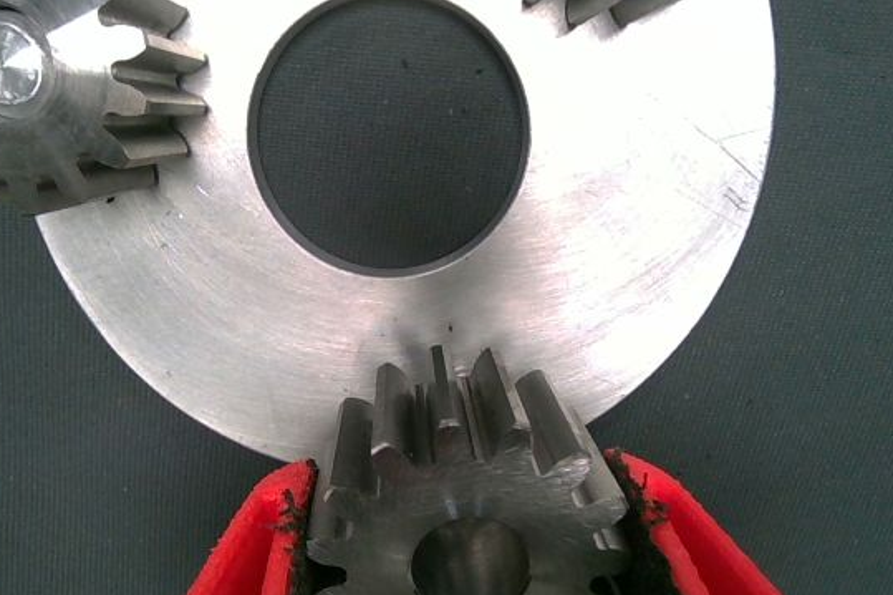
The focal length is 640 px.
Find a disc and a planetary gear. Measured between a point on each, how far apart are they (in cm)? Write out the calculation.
Disc: pixel (615, 300), depth ≈ 12.4 cm
Planetary gear: pixel (458, 549), depth ≈ 8.4 cm
Gap in the image plane ≈ 4.9 cm
Depth gap = 12.4 − 8.4 = 4.0 cm
Straight-line distance = √(gap in the image plane² + depth gap²) = √(4.9² + 4.0²) = 6.3 cm
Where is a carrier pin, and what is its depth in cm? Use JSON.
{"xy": [2, 62], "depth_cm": 8.8}
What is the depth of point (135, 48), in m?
0.088
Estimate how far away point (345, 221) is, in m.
0.126
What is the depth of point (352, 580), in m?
0.081
